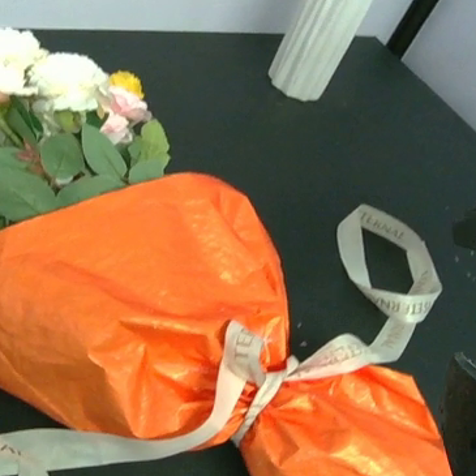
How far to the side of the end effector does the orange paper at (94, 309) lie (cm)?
7.0cm to the left, approximately.
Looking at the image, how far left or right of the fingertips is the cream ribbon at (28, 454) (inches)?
It's 4.5in to the left.
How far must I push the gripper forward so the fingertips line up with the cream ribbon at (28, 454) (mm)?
146mm along the approach axis.
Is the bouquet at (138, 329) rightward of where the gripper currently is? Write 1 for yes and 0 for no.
0
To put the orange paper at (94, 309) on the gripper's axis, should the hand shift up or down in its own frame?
It's down.
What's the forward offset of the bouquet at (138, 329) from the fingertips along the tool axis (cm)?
Close to 17.4cm.
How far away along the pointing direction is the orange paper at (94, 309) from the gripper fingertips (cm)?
Approx. 17.7cm.
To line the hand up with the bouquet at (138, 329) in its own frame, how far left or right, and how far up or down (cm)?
The gripper should go 4.4cm to the left and 12.6cm down.
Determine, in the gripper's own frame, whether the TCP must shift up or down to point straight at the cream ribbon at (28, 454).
Go down.
